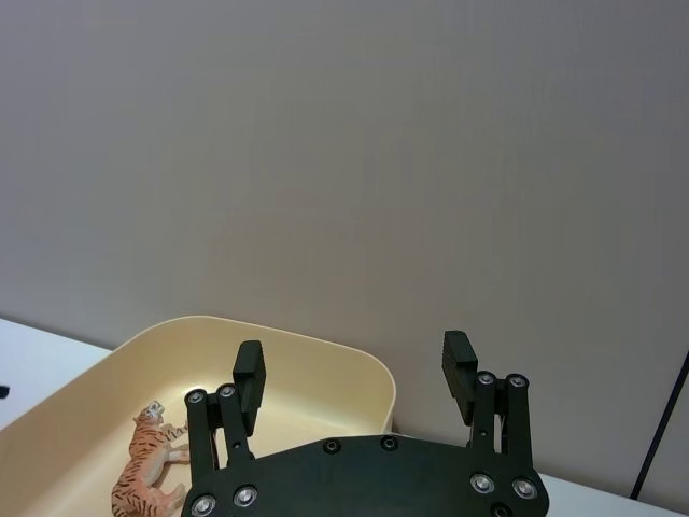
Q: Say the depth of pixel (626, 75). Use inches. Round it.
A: 9 inches.
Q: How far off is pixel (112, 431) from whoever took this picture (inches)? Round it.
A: 15 inches.
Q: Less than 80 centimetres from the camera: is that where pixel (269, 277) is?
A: Yes.
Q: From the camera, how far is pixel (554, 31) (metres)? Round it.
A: 0.22 metres.
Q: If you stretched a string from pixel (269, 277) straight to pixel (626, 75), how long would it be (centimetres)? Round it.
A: 28 centimetres.
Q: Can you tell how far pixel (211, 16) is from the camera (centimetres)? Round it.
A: 29 centimetres.
